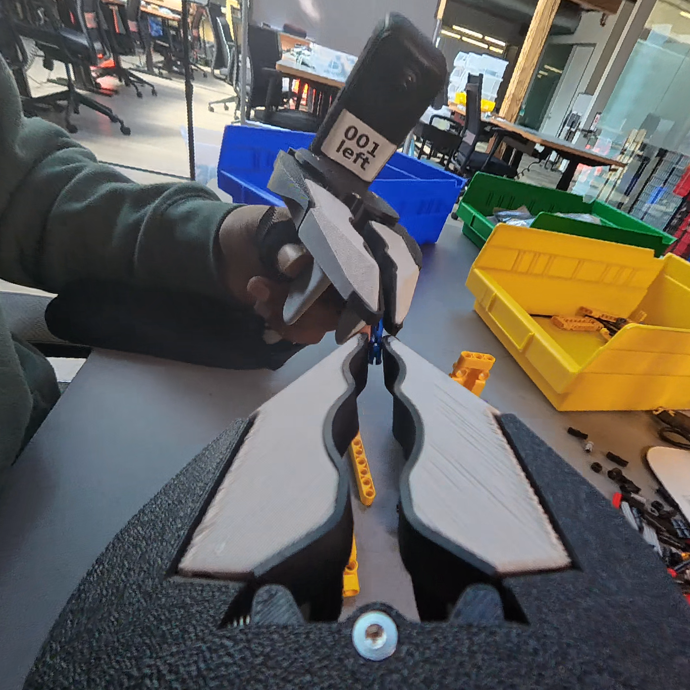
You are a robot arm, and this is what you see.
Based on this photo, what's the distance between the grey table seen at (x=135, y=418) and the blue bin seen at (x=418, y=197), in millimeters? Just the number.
457
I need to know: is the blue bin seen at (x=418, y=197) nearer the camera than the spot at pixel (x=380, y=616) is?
no
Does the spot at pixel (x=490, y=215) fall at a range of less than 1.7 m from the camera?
yes
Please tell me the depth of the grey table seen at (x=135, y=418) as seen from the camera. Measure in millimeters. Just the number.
262
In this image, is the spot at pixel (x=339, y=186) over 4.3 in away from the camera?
yes
